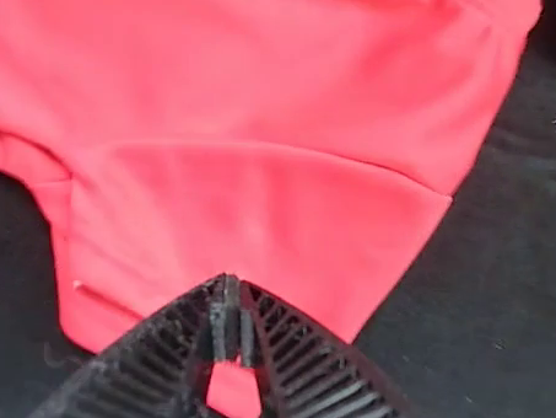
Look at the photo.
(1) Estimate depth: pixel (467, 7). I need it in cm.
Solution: 19.2cm
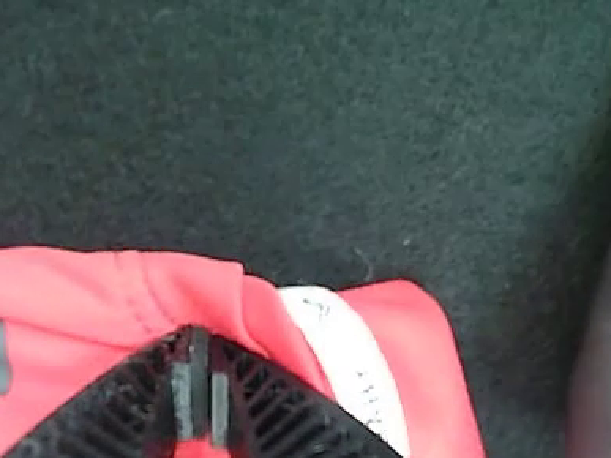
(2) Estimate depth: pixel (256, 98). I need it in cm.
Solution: 11.9cm
